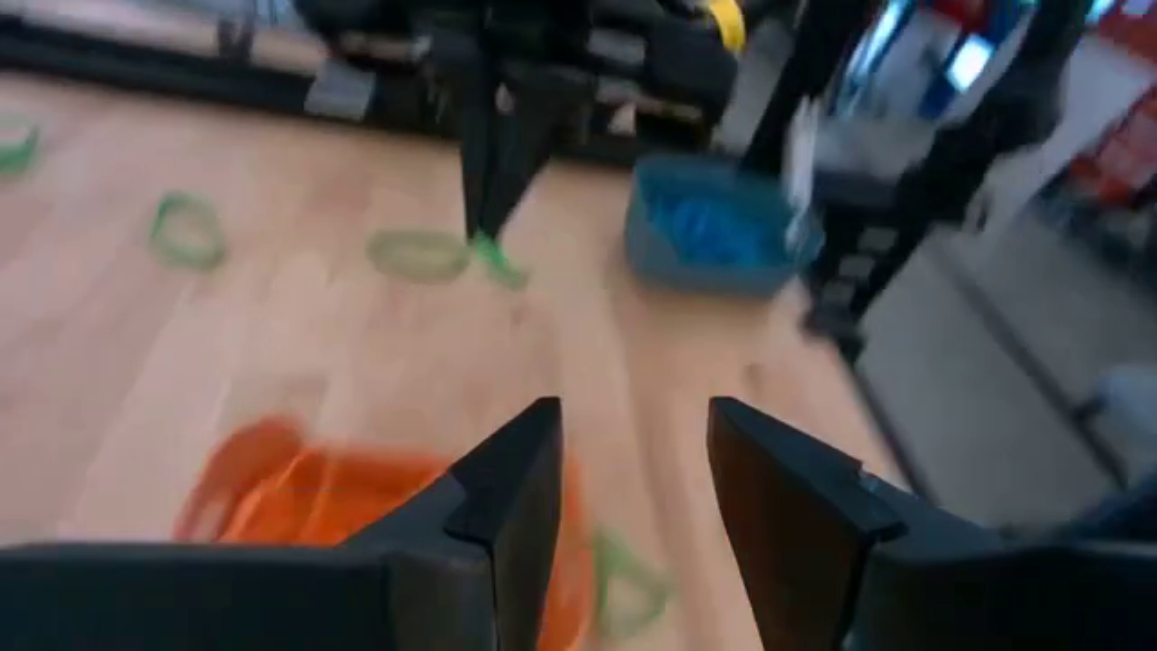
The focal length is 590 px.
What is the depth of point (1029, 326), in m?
2.247
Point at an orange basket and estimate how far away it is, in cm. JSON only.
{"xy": [286, 490], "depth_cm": 24.8}
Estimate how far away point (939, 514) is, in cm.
6.4
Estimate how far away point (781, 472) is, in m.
0.075
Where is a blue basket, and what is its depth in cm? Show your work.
Pixel: (677, 179)
Edge pixels: (627, 213), (822, 244)
Apparent size = √((822 − 627)² + (244 − 213)²) = 197 px
Actual size ≈ 16.6 cm
Distance from the camera = focal length × actual size / apparent size = 590 × 16.6 / 197 = 49.7 cm
